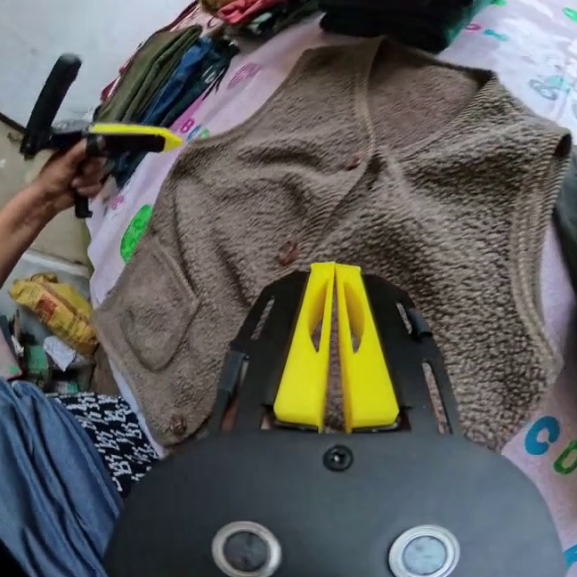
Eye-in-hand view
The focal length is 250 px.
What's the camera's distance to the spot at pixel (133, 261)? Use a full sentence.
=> The spot at pixel (133, 261) appears at a camera distance of 37.1 cm.
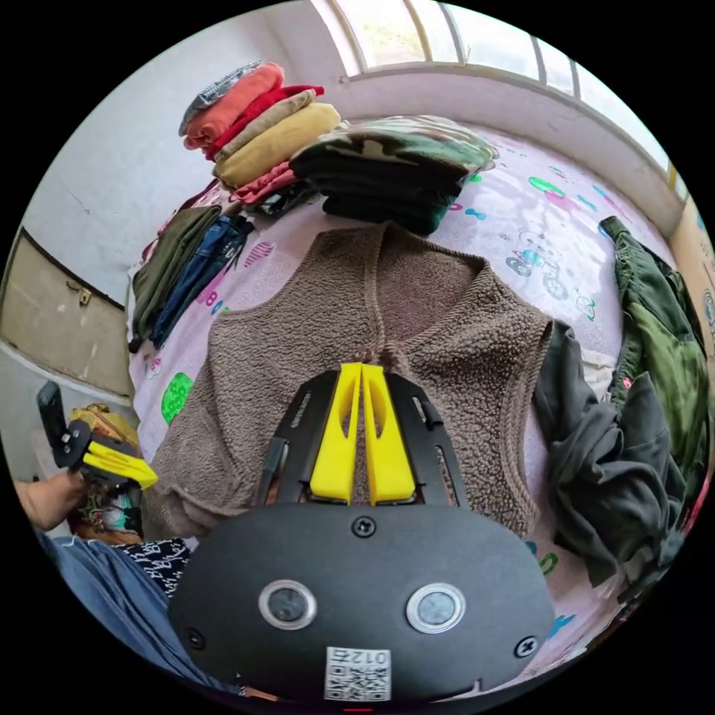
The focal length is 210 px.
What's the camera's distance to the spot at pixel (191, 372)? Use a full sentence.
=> The spot at pixel (191, 372) appears at a camera distance of 33.4 cm.
